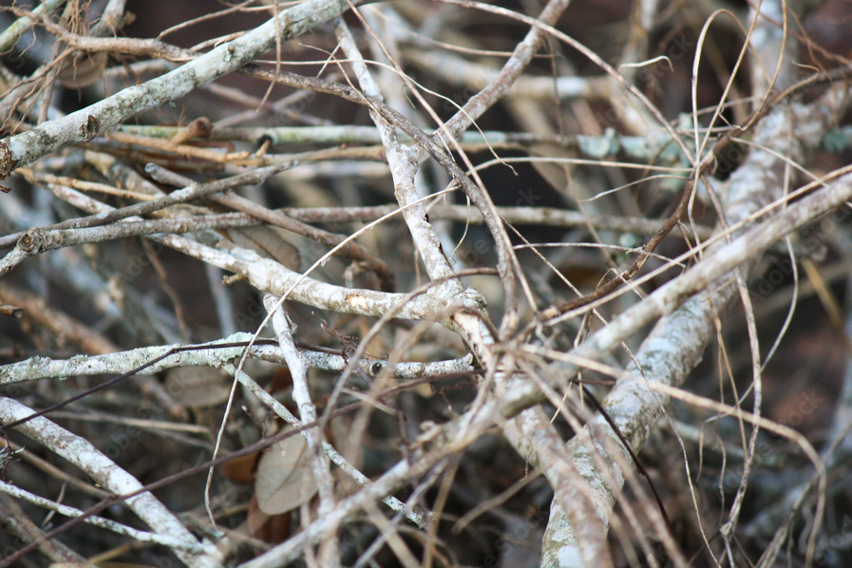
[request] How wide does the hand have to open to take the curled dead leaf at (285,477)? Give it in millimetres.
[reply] ~27 millimetres.
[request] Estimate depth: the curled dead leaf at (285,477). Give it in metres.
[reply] ~0.328 metres.
